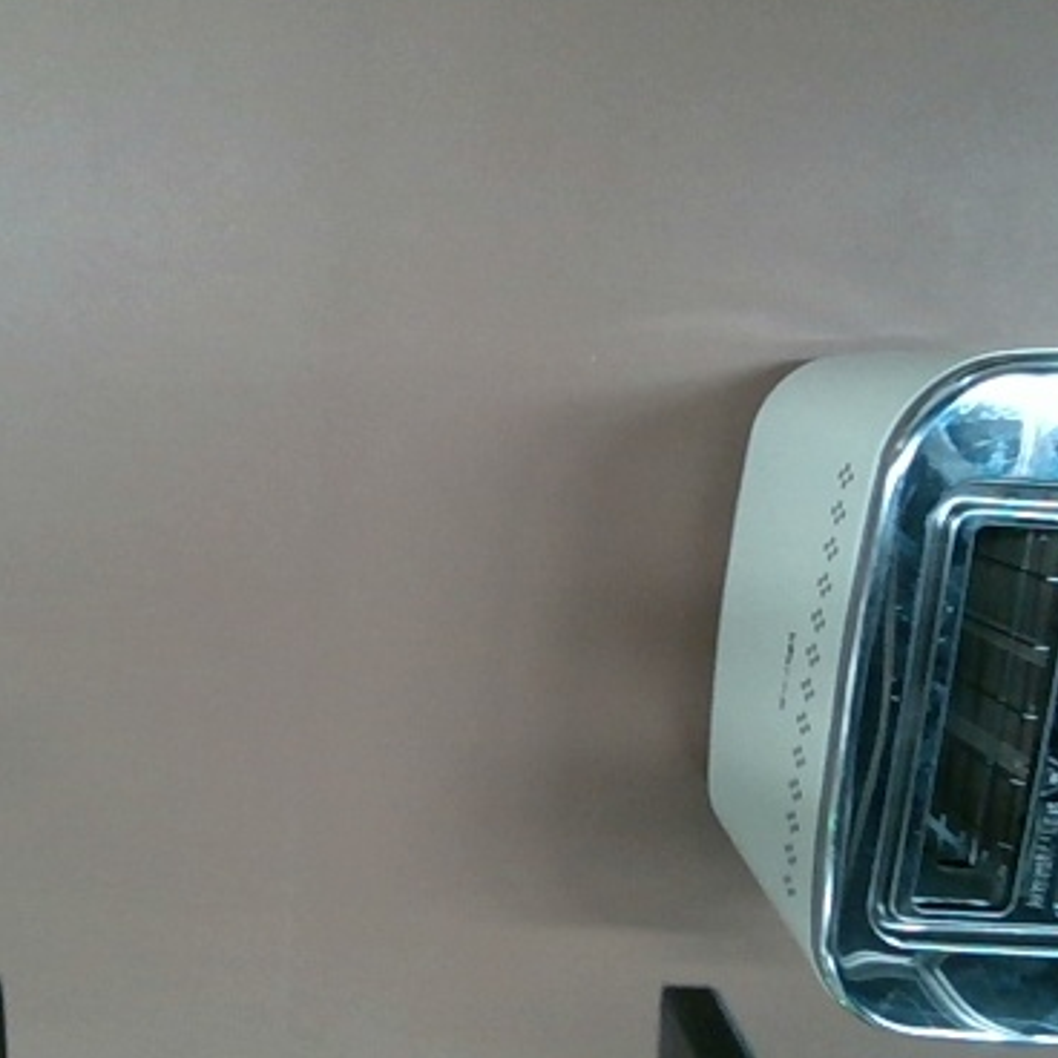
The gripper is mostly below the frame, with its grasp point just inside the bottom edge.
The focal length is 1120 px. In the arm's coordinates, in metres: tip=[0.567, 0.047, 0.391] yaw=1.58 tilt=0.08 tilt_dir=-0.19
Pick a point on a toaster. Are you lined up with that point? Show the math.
Toaster: pixel (1024, 570)
Going straight down, the gripper lands at: (397, 575)
Error right in the picture: about 0.220 m
Error up in the picture: about 0.025 m
Picture right, in the arm's axes = (cos(yaw), sin(yaw)) = (cos(1.58), sin(1.58)) = (-0.009, 1.000)
Picture up, in the arm's axes = (-sin(yaw), cos(yaw)) = (-1.000, -0.009)
Move = error right * picture right + error up * picture up = 0.220 * (-0.009, 1.000) + 0.025 * (-1.000, -0.009) = (-0.027, 0.220) m
Target = tip + move = (0.567, 0.047) + (-0.027, 0.220) = (0.540, 0.267) m
Distance to move = sqrt((-0.027)^2 + 0.220^2) = 0.222 m
Lined up (within 0.02 m)? 0.222 >= 0.02, so no
